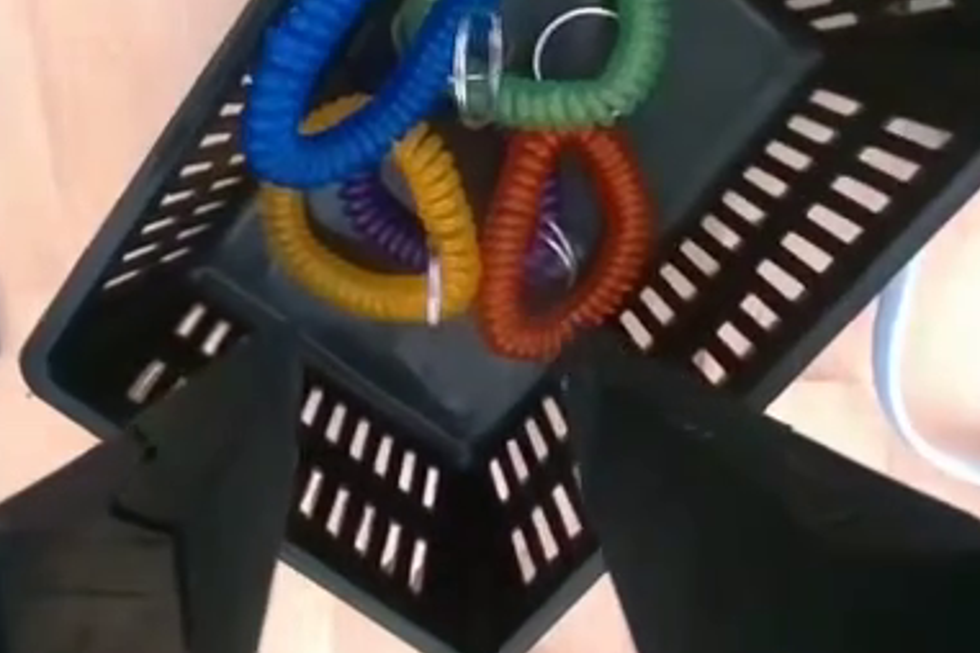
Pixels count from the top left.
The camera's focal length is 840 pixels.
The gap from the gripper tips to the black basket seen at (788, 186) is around 0.097 m.
